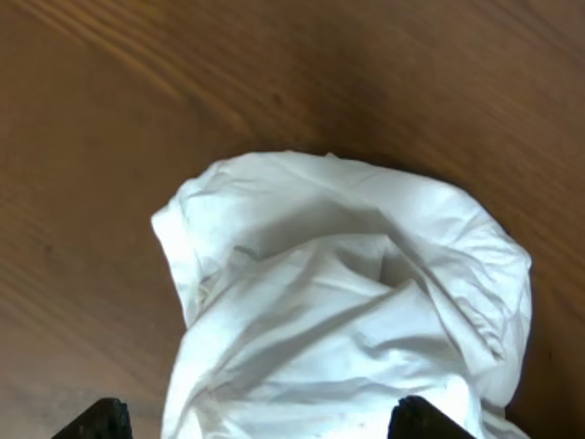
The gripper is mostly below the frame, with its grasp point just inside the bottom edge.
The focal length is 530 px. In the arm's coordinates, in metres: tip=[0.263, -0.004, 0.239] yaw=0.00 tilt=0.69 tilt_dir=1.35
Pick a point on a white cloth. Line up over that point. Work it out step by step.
White cloth: pixel (351, 270)
Going straight down, the gripper lands at: (199, 381)
Offset right in the picture ≈ 0.074 m
Offset up in the picture ≈ 0.055 m
Picture right, in the arm's axes = (cos(yaw), sin(yaw)) = (cos(0.00), sin(0.00)) = (1.000, 0.000)
Picture up, in the arm's axes = (-sin(yaw), cos(yaw)) = (0.000, 1.000)
Move = offset right * picture right + offset up * picture up = 0.074 * (1.000, 0.000) + 0.055 * (0.000, 1.000) = (0.074, 0.055) m
New position = tip + move = (0.263, -0.004) + (0.074, 0.055) = (0.337, 0.051) m
Distance to move = sqrt(0.074^2 + 0.055^2) = 0.092 m
Already lined up (within 0.02 m)? 0.092 >= 0.02, so no
